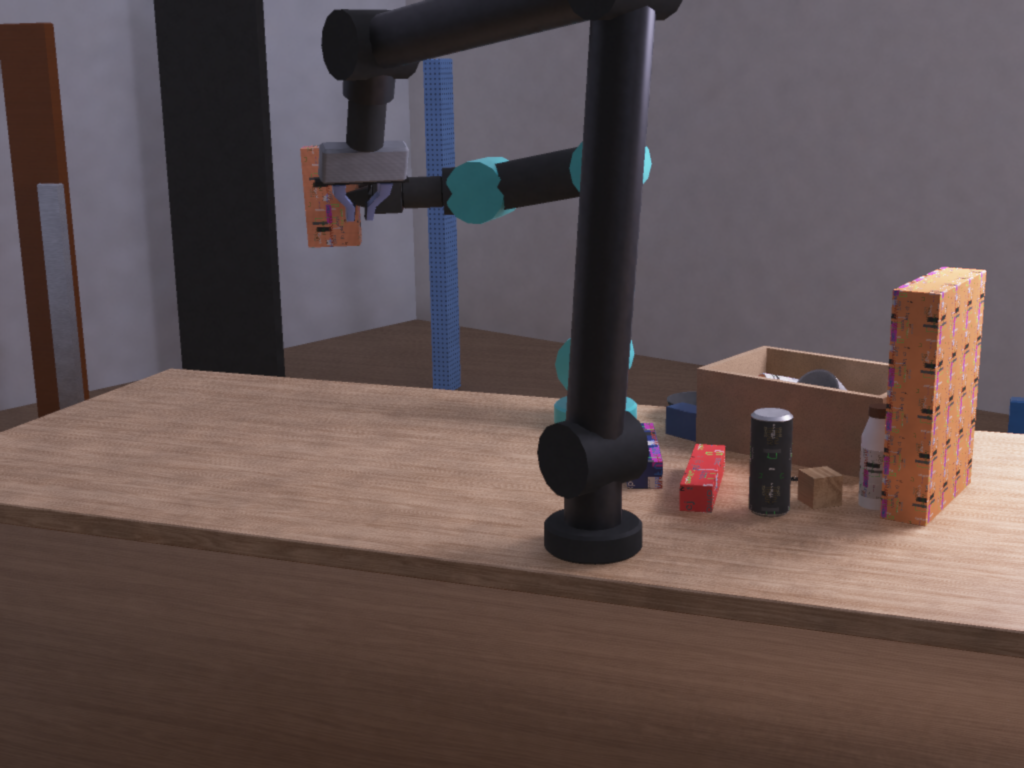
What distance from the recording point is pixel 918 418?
1622mm

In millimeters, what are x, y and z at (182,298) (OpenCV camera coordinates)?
(-1221, -317, 4847)

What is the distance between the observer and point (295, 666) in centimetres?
264.5

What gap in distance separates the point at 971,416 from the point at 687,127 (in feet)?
11.144

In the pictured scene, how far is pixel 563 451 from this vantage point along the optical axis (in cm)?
153.0

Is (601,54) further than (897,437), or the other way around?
(897,437)

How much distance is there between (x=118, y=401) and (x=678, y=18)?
3.254m

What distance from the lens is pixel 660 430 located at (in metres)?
2.090

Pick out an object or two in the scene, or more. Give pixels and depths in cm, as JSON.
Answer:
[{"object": "can", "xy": [770, 462], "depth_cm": 166.7}]

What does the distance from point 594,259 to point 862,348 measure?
11.309 feet

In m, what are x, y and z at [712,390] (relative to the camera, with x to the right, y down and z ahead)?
(0.302, 0.010, 1.973)

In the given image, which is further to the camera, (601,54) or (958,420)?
(958,420)

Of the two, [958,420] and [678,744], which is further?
[678,744]

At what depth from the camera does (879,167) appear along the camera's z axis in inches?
178.33

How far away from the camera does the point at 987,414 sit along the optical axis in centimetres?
440.3

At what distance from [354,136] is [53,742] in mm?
1298

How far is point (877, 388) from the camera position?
6.570ft

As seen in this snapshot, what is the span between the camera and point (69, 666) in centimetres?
266.1
